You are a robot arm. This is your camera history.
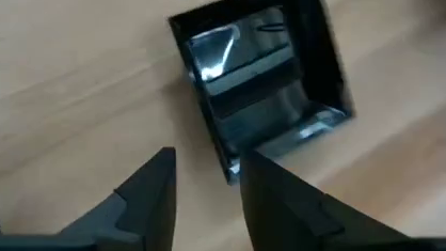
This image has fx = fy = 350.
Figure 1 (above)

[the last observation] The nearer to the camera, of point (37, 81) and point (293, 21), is point (37, 81).
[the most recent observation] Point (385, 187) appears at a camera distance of 18 cm.
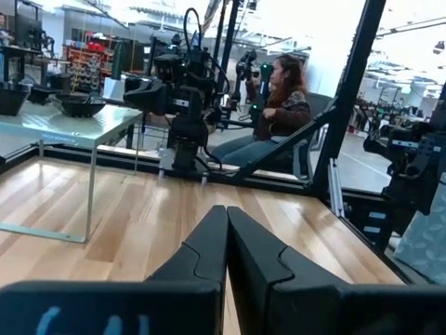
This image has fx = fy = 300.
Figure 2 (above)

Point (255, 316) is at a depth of 7 cm.
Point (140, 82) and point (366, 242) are 54 cm apart.
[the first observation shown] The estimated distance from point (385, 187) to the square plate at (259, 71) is 9 cm.
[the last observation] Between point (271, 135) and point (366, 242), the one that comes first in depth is point (366, 242).
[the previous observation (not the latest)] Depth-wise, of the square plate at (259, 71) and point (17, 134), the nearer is point (17, 134).
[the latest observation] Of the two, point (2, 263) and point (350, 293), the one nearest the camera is point (350, 293).
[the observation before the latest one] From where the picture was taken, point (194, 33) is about 12 cm away.
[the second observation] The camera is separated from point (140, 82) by 59 cm.
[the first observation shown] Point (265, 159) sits 10 cm from the camera.
